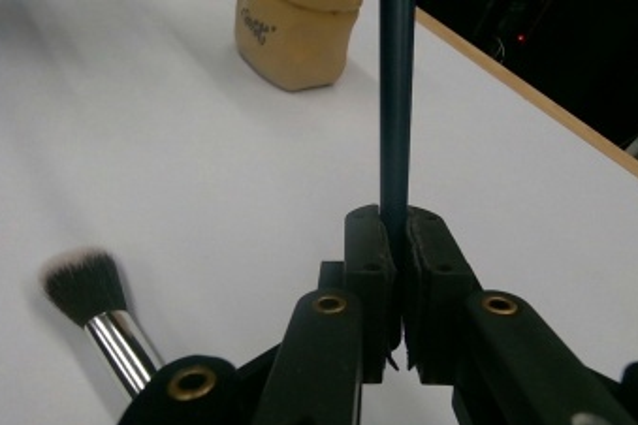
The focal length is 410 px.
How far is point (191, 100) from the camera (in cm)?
24.6
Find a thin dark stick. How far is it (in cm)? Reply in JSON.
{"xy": [396, 164], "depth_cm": 8.3}
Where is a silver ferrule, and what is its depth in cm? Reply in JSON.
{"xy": [113, 331], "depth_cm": 13.2}
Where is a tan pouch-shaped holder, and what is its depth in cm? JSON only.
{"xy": [292, 32], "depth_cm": 25.5}
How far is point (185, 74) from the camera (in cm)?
26.2
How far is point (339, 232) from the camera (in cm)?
21.0
